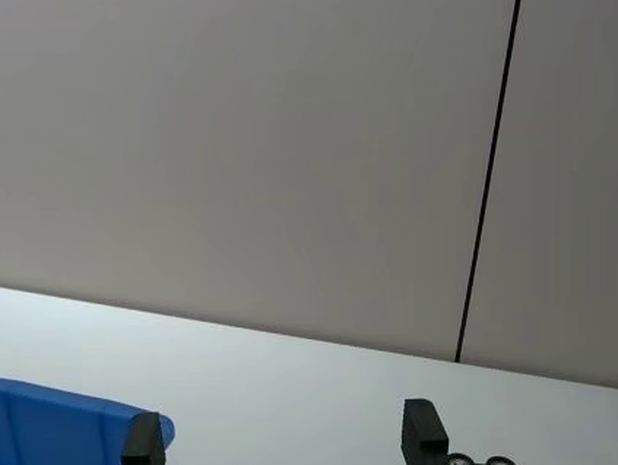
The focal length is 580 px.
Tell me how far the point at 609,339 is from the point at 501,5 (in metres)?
0.310

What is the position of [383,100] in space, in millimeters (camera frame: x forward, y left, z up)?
(525, -65, 116)

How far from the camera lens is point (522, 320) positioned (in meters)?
0.554

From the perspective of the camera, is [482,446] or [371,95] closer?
[482,446]

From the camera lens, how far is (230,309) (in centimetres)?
62.7

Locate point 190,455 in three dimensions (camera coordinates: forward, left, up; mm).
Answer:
(424, 90, -171)

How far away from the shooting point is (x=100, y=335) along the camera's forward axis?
1.910 feet

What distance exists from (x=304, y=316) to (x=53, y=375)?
0.842ft

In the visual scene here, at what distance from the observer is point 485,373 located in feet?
1.834

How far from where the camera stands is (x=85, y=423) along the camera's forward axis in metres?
0.361

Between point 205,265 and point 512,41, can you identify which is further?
point 205,265

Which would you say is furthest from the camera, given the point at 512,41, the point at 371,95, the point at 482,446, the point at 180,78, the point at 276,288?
the point at 276,288

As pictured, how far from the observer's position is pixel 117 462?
0.365 m

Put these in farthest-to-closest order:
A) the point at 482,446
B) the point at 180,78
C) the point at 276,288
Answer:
1. the point at 276,288
2. the point at 180,78
3. the point at 482,446

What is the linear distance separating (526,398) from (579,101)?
258mm

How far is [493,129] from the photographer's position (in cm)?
51.1

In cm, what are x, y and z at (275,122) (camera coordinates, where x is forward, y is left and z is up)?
(55.3, 3.3, 10.4)

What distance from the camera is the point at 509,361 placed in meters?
0.570

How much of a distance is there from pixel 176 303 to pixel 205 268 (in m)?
0.060

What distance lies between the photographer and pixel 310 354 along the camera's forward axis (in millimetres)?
574

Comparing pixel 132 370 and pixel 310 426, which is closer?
pixel 310 426

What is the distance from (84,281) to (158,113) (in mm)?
226

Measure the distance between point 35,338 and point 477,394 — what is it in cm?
43.8
